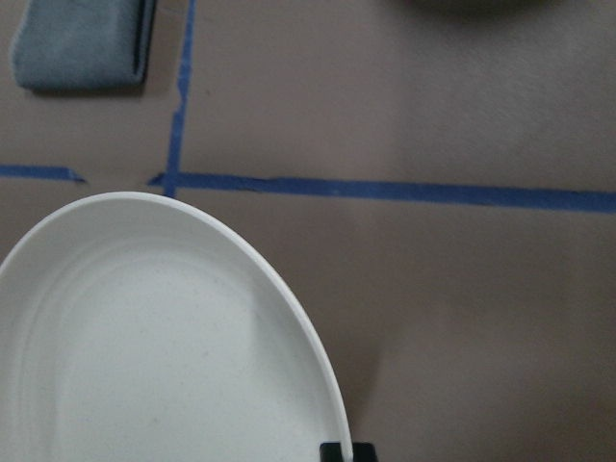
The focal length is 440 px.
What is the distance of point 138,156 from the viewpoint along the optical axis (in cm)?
30.5

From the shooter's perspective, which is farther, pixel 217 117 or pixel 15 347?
pixel 217 117

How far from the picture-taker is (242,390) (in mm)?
186

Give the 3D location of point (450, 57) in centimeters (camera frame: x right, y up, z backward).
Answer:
(7.6, 9.2, -23.8)

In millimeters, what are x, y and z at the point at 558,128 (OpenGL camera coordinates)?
(122, 49, -217)

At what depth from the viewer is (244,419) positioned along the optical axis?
0.18m

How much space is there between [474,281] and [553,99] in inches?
3.85

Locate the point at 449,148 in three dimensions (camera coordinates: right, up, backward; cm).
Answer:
(7.4, 4.2, -23.4)

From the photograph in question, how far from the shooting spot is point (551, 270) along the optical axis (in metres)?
0.21

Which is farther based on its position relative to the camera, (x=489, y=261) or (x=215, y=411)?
(x=489, y=261)

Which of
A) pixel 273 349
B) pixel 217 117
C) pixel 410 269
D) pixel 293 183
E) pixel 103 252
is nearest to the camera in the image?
pixel 273 349

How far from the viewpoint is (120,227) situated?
198 mm

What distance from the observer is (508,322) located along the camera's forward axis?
21.6 cm

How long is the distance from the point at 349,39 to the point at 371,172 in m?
0.08

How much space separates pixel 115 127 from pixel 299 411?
0.787ft

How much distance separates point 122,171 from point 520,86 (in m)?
0.25

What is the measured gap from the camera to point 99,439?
0.22 metres

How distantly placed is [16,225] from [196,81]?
7.10 inches

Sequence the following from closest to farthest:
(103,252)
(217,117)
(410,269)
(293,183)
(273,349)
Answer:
(273,349)
(103,252)
(410,269)
(293,183)
(217,117)

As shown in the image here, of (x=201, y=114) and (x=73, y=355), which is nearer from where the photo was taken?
(x=73, y=355)

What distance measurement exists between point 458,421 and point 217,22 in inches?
10.93

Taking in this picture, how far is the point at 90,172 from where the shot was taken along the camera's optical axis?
31.8 cm

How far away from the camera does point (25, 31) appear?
336 mm
